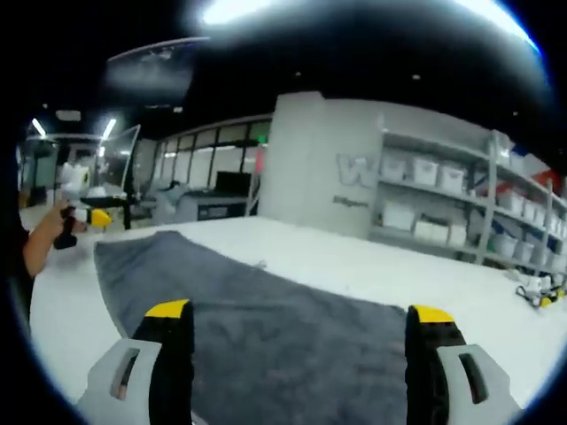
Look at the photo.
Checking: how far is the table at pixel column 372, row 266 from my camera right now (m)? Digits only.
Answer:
0.56
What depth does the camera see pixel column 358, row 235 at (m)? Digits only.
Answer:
2.57
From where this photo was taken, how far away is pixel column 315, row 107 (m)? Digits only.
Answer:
2.52
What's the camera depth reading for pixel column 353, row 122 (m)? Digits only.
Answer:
2.45
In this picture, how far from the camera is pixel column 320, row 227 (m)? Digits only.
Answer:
2.77
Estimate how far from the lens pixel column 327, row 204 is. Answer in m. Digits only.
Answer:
2.71
